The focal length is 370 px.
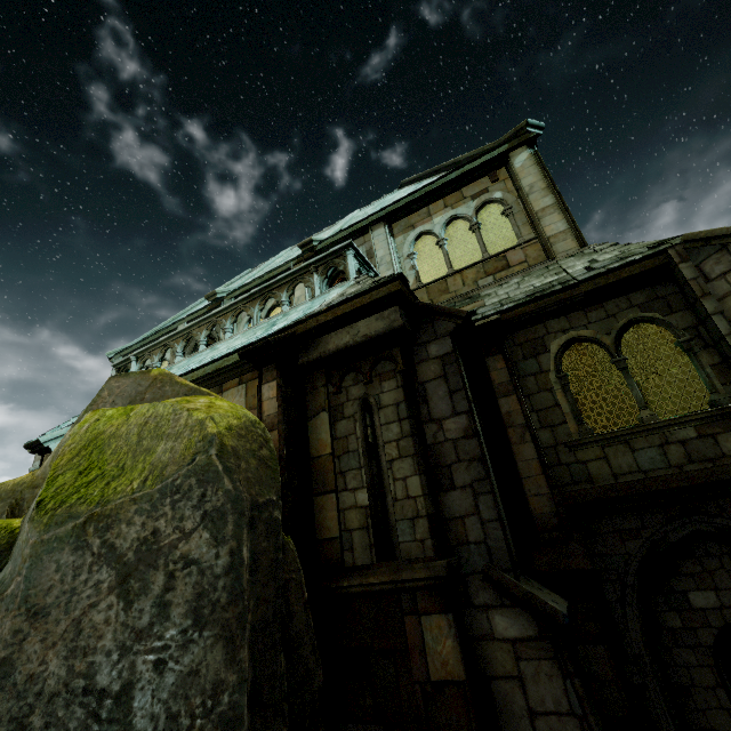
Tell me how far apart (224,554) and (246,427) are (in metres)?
0.98

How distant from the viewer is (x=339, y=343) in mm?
6438

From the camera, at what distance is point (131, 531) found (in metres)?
2.27

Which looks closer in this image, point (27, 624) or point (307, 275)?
point (27, 624)

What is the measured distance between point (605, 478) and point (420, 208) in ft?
28.5

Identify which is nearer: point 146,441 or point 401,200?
point 146,441

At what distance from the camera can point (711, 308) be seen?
5.66 m

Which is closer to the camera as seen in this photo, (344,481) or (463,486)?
(463,486)

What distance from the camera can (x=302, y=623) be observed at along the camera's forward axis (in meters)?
3.48

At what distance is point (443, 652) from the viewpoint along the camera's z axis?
4.28 meters

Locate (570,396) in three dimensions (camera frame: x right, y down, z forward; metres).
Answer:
(3.70, 0.57, 6.59)

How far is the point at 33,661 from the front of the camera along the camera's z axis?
193 cm

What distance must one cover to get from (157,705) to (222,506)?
996 millimetres

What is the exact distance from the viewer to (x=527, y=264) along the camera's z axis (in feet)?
29.2

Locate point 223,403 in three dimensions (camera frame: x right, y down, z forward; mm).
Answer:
(-1334, 359, 3430)

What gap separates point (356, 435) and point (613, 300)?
5.29 m

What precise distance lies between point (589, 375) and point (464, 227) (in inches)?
309

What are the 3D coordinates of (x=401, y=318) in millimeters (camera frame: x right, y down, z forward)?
(596, -786, 6059)

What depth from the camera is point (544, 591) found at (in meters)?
4.68

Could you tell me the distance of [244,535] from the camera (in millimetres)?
2355

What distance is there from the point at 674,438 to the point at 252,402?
7.15 meters

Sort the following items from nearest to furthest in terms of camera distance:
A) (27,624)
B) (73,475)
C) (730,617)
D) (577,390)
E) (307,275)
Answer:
(27,624)
(73,475)
(730,617)
(307,275)
(577,390)

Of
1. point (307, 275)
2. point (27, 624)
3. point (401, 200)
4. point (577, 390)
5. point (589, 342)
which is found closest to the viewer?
point (27, 624)
